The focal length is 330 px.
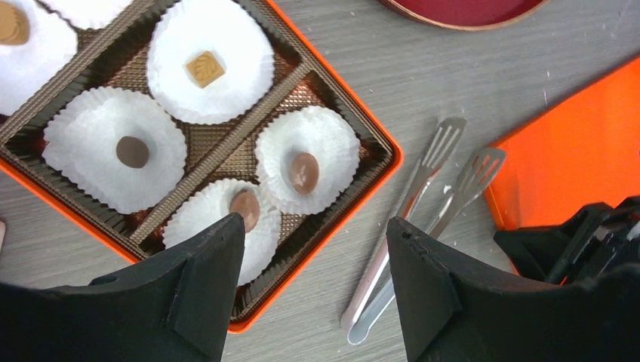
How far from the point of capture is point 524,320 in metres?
0.051

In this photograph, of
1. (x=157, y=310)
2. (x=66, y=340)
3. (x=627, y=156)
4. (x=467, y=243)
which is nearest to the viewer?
(x=66, y=340)

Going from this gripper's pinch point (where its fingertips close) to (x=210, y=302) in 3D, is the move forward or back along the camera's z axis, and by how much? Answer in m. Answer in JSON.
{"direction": "back", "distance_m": 0.048}

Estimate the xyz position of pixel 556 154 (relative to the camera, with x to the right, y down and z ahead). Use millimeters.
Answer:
(272, -33, 371)

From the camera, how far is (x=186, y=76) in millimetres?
257

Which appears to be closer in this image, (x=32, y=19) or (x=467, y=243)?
(x=32, y=19)

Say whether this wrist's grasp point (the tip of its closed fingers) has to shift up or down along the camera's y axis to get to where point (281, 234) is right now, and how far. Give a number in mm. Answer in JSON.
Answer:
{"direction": "down", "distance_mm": 29}

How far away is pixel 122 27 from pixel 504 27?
1.140 feet

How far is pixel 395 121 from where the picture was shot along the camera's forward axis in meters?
0.320

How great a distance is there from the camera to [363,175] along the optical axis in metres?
0.285

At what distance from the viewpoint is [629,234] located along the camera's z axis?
23.7cm

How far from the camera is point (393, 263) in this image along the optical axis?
13.3 cm

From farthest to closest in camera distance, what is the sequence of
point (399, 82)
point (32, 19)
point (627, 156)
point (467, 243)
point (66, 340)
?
point (627, 156) → point (467, 243) → point (399, 82) → point (32, 19) → point (66, 340)

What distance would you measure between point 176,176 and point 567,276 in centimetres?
33.8

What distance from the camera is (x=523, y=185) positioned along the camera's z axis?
0.365 m

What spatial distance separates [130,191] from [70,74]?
9.2 cm

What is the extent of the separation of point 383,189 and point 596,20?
30.9 centimetres

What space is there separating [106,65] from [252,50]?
0.347 feet

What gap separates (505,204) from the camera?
14.30 inches

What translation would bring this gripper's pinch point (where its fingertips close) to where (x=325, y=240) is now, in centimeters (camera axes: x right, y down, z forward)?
(0.7, 2.7, 10.6)

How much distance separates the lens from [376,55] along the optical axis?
0.306m

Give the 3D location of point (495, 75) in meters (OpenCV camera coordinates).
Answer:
(0.184, -0.113, 0.339)

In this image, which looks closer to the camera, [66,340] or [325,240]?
[66,340]

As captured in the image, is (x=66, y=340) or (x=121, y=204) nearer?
(x=66, y=340)

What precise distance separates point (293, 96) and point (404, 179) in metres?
0.140

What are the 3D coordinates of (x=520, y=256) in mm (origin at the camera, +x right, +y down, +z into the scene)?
(203, 74, 327)

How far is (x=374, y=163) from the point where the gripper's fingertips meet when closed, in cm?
15.0
